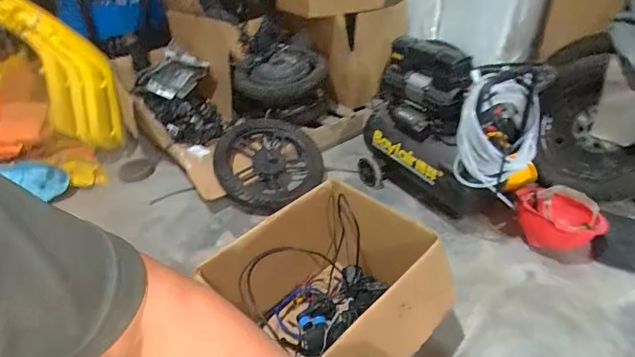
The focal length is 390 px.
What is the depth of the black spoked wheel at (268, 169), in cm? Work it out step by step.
Edges: (223, 190), (310, 137)
True span ≈ 36.8 cm
Apparent span = √((310 − 223)² + (190 − 137)²) = 102 px
Distance from the camera = focal length × true span / apparent span = 390 × 36.8 / 102 = 140.7 cm
